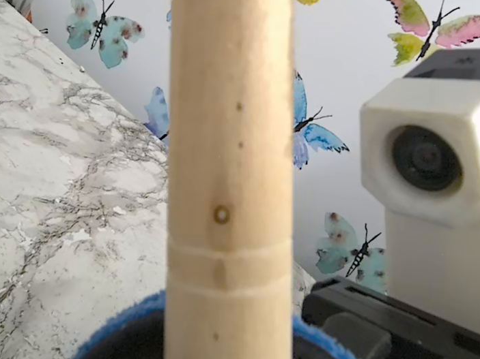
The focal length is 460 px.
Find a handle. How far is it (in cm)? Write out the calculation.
Location: (229, 154)
Endpoints: (173, 119), (292, 119)
Size in the image = 292 − 173 = 119 px
Real size ≈ 1.8 cm
Depth = focal length × real size / size in the image = 460 × 1.8 / 119 = 7.0 cm
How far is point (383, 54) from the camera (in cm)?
64.3
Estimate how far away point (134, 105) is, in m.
0.779
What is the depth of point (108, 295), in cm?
38.1
